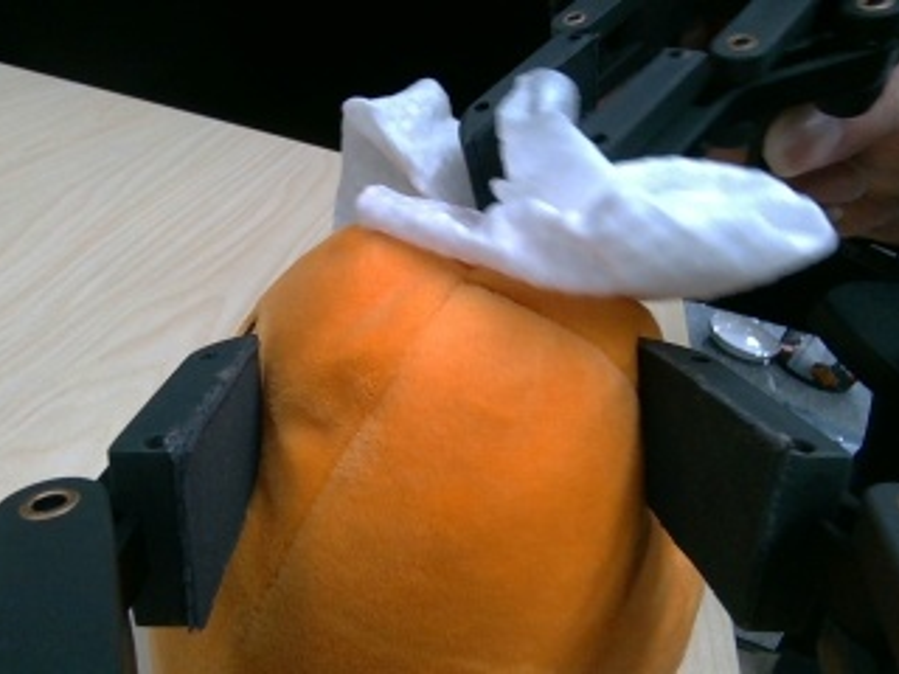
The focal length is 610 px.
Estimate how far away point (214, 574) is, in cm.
7.7
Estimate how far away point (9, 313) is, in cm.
26.9
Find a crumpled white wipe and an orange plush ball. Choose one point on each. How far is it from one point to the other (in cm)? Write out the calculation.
Crumpled white wipe: at (596, 212), depth ~ 9.8 cm
Orange plush ball: at (456, 464), depth ~ 8.3 cm
Difference across the image ~ 4.5 cm
Depth difference = 9.8 - 8.3 = 1.5 cm
Straight-line distance = sqrt(difference across the image**2 + depth difference**2) = sqrt(4.5**2 + 1.5**2) = 4.7 cm
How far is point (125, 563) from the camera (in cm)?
6.4
